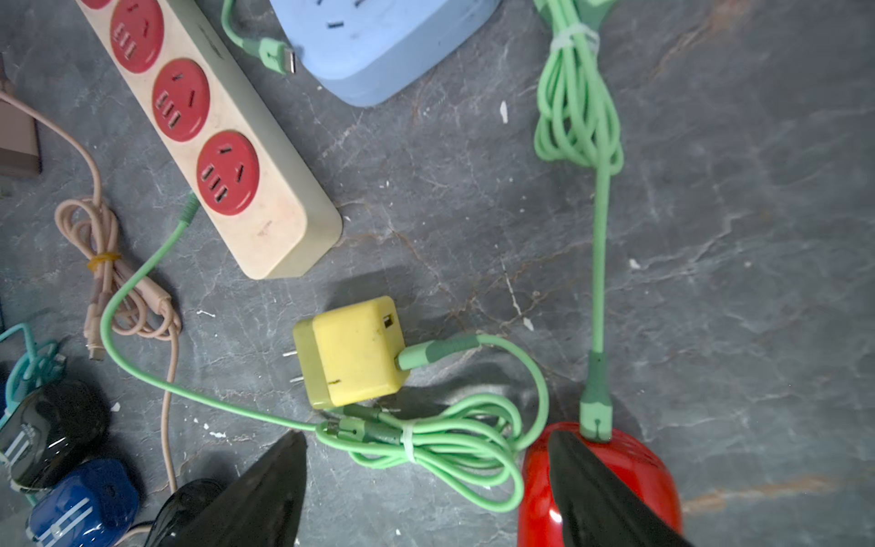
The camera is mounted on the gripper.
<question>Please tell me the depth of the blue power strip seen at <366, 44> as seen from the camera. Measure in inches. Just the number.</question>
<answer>4.8</answer>
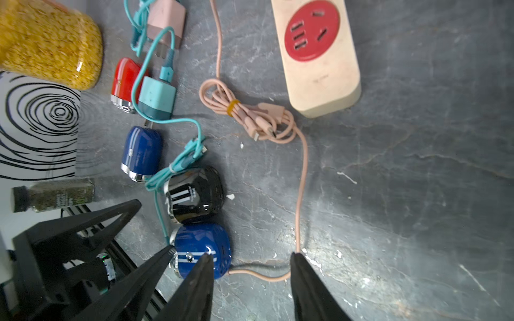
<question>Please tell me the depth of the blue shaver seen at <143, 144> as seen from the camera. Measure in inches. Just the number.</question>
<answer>9.5</answer>
